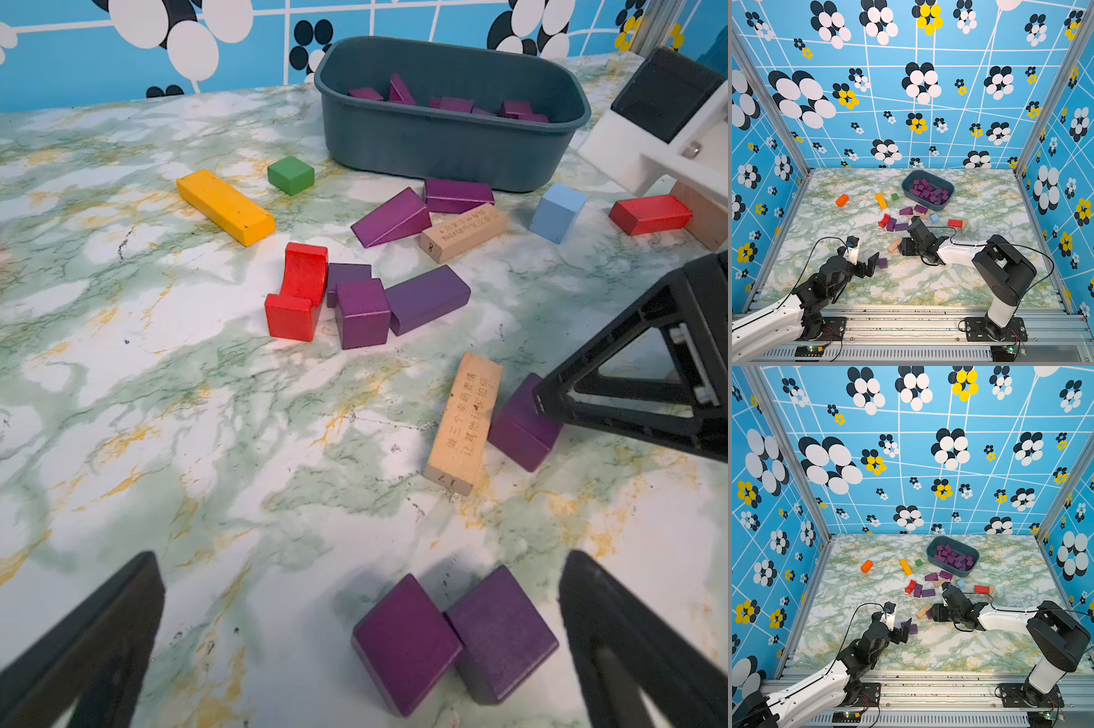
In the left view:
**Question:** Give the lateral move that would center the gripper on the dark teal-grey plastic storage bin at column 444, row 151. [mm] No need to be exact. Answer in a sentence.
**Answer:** That's 80 millimetres right.

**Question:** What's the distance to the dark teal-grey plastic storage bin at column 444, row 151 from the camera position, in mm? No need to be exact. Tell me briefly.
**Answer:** Somewhere near 359 millimetres.

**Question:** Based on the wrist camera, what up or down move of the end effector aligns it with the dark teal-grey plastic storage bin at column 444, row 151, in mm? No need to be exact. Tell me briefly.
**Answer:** 65 millimetres up.

